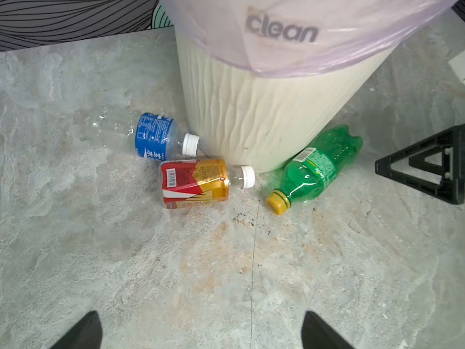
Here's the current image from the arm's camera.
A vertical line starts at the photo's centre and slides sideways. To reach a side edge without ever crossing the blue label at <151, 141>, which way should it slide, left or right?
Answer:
Right.
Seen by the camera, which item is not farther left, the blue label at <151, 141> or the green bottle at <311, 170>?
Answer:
The green bottle.
